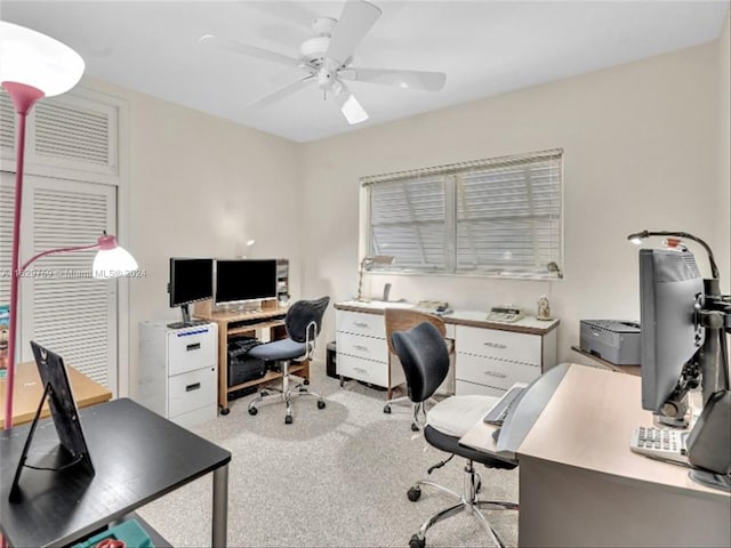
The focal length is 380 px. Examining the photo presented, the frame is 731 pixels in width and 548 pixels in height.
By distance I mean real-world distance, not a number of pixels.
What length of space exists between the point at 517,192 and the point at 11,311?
11.1 feet

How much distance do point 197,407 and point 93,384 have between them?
1.40 m

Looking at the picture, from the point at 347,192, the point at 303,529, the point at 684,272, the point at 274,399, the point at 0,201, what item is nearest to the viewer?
the point at 684,272

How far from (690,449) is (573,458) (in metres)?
0.28

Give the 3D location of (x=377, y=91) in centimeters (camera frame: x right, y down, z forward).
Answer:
(10, -155, 321)

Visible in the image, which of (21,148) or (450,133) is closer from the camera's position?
(21,148)

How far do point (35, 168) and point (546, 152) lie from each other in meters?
3.85

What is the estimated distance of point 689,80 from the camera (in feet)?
8.30

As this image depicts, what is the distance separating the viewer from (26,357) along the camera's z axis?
2.63 m

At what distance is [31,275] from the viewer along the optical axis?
2.67 metres

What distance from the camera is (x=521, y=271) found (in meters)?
3.35

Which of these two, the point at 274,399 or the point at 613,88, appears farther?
the point at 274,399

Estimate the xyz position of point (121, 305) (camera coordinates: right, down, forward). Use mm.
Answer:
(-2021, 260, 3125)

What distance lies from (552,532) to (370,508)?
111cm

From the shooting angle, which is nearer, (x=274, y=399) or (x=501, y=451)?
(x=501, y=451)

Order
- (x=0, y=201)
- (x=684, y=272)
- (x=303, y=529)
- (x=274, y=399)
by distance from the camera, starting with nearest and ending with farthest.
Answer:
(x=684, y=272)
(x=303, y=529)
(x=0, y=201)
(x=274, y=399)

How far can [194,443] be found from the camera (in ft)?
4.08

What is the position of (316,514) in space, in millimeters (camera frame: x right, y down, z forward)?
(-252, 1247, 1955)

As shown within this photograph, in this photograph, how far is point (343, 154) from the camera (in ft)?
14.2

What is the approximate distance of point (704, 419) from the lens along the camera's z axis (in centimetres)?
97

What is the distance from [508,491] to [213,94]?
3.67 meters

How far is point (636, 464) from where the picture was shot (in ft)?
3.32

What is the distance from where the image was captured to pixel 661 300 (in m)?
0.91
